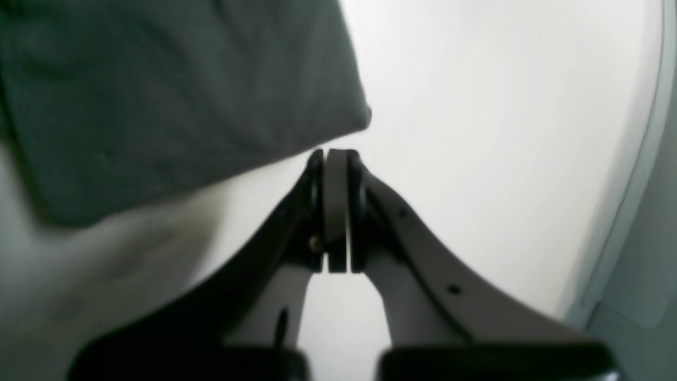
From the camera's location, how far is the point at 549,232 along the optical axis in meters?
0.357

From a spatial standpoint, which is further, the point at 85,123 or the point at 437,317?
the point at 85,123

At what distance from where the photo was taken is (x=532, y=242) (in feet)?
1.151

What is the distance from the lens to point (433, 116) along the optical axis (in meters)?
0.234

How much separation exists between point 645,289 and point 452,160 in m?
0.463

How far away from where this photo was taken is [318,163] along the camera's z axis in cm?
10.5

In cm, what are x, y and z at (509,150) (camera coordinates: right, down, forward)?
(16.6, -3.9, 28.3)

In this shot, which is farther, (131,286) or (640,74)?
(640,74)

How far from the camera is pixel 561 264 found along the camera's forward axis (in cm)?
39.7

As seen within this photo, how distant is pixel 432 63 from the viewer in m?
0.218

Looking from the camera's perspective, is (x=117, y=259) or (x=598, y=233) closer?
(x=117, y=259)

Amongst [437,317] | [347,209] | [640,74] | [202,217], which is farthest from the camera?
[640,74]

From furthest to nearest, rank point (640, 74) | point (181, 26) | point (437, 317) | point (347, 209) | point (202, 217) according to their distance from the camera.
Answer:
point (640, 74), point (202, 217), point (181, 26), point (347, 209), point (437, 317)

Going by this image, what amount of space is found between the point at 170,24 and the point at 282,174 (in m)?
0.100

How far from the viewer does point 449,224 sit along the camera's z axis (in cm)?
28.1

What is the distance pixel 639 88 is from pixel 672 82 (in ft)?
0.352

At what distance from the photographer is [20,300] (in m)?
0.159

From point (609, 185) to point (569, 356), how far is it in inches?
18.76

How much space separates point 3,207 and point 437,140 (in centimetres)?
27.6

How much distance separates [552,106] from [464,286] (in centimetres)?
31.4

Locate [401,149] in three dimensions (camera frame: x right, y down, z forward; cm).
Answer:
(4.9, -3.3, 23.1)

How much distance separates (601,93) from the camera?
314 mm

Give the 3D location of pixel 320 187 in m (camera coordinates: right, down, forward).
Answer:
(-0.006, -0.001, 0.097)
